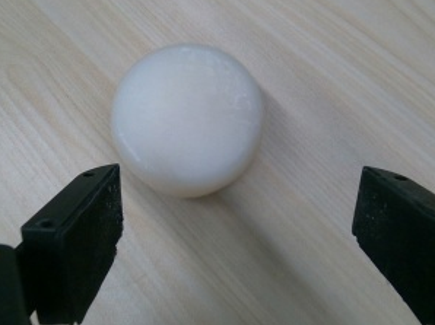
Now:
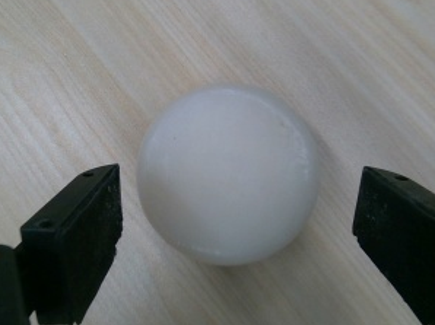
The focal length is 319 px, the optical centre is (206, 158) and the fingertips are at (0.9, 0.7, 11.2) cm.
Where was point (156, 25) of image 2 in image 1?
[127, 21]
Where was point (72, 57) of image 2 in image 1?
[58, 51]
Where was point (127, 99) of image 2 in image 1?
[105, 80]
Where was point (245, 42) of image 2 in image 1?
[201, 28]
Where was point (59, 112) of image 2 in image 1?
[49, 97]
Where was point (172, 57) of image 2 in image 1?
[142, 44]
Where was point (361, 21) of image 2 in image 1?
[294, 3]
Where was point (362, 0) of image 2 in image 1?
out of view
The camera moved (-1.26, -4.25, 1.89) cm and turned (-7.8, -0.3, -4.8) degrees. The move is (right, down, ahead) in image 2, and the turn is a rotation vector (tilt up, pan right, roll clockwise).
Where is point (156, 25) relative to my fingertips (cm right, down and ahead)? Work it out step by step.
Same point in image 1: (127, 21)
Lens distortion: small
With the camera's turn undone = (127, 21) rotated by (7.8, 0.3, 4.8) degrees = (137, -40)
Disparity in y = -40 − 25 = -65 px
Pixels from centre = -40 − 158 = -198 px
Depth = (focal length × move down − pixels from centre × move ahead) ÷ disparity = (319 × (-4.25) − (-198) × 1.89) ÷ (-65) = (-1355.75 − (-374.22)) ÷ (-65) = -981.53 ÷ (-65) = 15.1 cm
Right of the camera = (x − centre x) × depth ÷ focal length = (156 − 206) × 15.1 ÷ 319 = -2.4 cm
Down from the camera = (y − centre y) × depth ÷ focal length = (25 − 158) × 15.1 ÷ 319 = -6.3 cm
From the fingertips = (right, down, depth) − fingertips = (-2.4, -6.3, 15.1) − (0.9, 0.7, 11.2) = (-3.3, -7.0, 3.9) cm
If I closed now, would that point be between the fingertips? no
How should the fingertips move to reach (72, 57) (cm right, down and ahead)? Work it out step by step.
Same point in image 1: (58, 51)
Lens distortion: small
With the camera's turn undone = (58, 51) rotated by (7.8, 0.3, 4.8) degrees = (63, -13)
Disparity in y = -13 − 57 = -70 px
Pixels from centre = -13 − 158 = -171 px
Depth = (focal length × move down − pixels from centre × move ahead) ÷ disparity = (319 × (-4.25) − (-171) × 1.89) ÷ (-70) = (-1355.75 − (-323.19)) ÷ (-70) = -1032.56 ÷ (-70) = 14.8 cm
Right of the camera = (x − centre x) × depth ÷ focal length = (72 − 206) × 14.8 ÷ 319 = -6.2 cm
Down from the camera = (y − centre y) × depth ÷ focal length = (57 − 158) × 14.8 ÷ 319 = -4.7 cm
From the fingertips = (right, down, depth) − fingertips = (-6.2, -4.7, 14.8) − (0.9, 0.7, 11.2) = (-7.1, -5.4, 3.6) cm
If I closed now, would that point be between the fingertips? no
